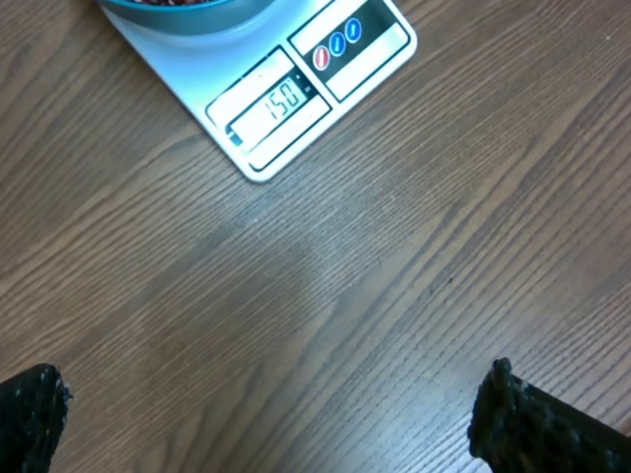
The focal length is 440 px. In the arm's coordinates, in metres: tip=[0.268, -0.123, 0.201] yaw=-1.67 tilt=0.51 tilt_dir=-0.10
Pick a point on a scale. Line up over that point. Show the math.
Scale: at (302, 87)
Going straight down, the gripper lands at: (274, 299)
Gap right in the image ≈ 0.018 m
Gap up in the image ≈ 0.143 m
Image right, in the arm's axes = (cos(yaw), sin(yaw)) = (cos(-1.67), sin(-1.67)) = (-0.099, -0.995)
Image up, in the arm's axes = (-sin(yaw), cos(yaw)) = (0.995, -0.099)
Move = gap right × image right + gap up × image up = 0.018 × (-0.099, -0.995) + 0.143 × (0.995, -0.099) = (0.141, -0.032) m
New position = tip + move = (0.268, -0.123) + (0.141, -0.032) = (0.409, -0.155) m
Length of the move = √(0.141² + (-0.032)²) = 0.145 m
Lined up before the move (within 0.02 m)? 0.145 ≥ 0.02, so no
